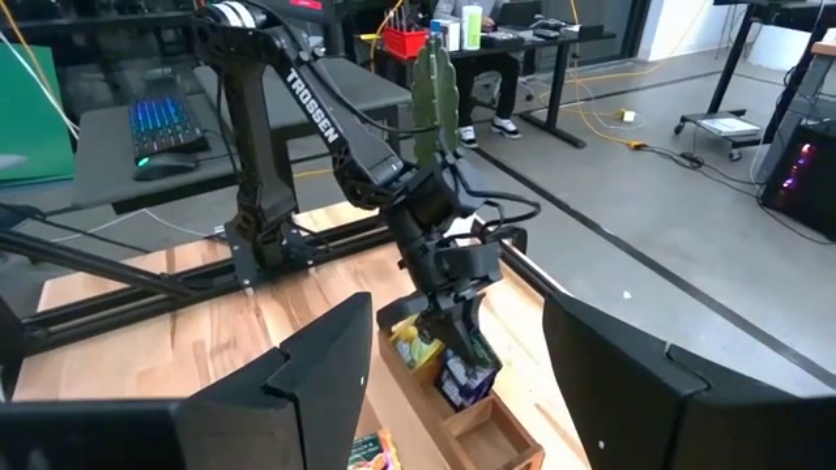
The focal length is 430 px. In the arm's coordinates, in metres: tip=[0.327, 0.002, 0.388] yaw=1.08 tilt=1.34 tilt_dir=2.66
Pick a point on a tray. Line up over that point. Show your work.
Tray: pixel (477, 417)
Where the gripper would land: below the image
Gap right in the image ≈ 0.024 m
Gap up in the image ≈ 0.207 m
Image right, in the arm's axes = (cos(yaw), sin(yaw)) = (cos(1.08), sin(1.08)) = (0.471, 0.882)
Image up, in the arm's axes = (-sin(yaw), cos(yaw)) = (-0.882, 0.471)
Move = gap right · image right + gap up · image up = 0.024 · (0.471, 0.882) + 0.207 · (-0.882, 0.471) = (-0.171, 0.119) m
Goal = tip + move = (0.327, 0.002) + (-0.171, 0.119) = (0.156, 0.121) m
Distance to move = √((-0.171)² + 0.119²) = 0.208 m
Lined up before the move (within 0.02 m)? 0.208 ≥ 0.02, so no
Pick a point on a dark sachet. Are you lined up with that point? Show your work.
Dark sachet: pixel (464, 383)
Where the gripper would land: below the image
Gap right in the image ≈ 0.012 m
Gap up in the image ≈ 0.238 m
Image right, in the arm's axes = (cos(yaw), sin(yaw)) = (cos(1.08), sin(1.08)) = (0.471, 0.882)
Image up, in the arm's axes = (-sin(yaw), cos(yaw)) = (-0.882, 0.471)
Move = gap right · image right + gap up · image up = 0.012 · (0.471, 0.882) + 0.238 · (-0.882, 0.471) = (-0.204, 0.123) m
Goal = tip + move = (0.327, 0.002) + (-0.204, 0.123) = (0.123, 0.125) m
Distance to move = √((-0.204)² + 0.123²) = 0.238 m
Lined up (within 0.02 m)? 0.238 ≥ 0.02, so no
